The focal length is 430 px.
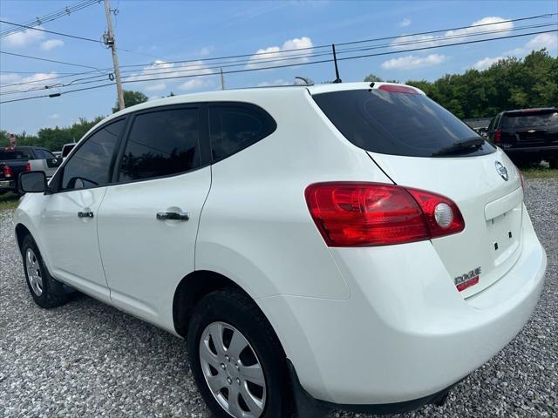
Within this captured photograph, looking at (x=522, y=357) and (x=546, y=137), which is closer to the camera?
(x=522, y=357)

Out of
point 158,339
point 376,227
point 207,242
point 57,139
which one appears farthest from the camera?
point 57,139

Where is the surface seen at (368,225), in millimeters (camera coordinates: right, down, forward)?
(337, 64, 1634)

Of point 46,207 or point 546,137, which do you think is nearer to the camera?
point 46,207

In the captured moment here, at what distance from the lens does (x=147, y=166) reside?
2.69m

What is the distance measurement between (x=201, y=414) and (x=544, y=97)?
66.5m

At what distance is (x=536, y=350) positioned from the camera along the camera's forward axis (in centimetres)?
283

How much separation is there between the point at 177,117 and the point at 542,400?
259 centimetres

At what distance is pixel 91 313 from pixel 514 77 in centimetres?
7167

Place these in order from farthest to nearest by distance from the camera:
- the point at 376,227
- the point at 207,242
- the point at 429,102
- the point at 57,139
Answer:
1. the point at 57,139
2. the point at 429,102
3. the point at 207,242
4. the point at 376,227

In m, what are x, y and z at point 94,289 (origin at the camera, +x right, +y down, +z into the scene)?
(-1.35, 0.59, 3.18)

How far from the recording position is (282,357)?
1889 millimetres

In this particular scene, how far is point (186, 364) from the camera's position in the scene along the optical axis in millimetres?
2992

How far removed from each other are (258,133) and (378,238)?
80 cm

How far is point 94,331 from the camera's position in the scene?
3.62 m

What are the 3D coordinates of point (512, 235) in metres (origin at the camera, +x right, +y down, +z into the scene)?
(1.22, 0.14, 2.27)

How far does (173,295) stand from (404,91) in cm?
171

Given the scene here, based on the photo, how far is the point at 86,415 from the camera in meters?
2.51

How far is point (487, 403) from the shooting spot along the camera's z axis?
235 centimetres

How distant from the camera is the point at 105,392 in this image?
2.71 metres

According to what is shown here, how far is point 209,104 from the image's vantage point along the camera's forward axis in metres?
2.39

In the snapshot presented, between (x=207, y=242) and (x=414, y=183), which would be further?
(x=207, y=242)

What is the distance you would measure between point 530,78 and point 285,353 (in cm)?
7041
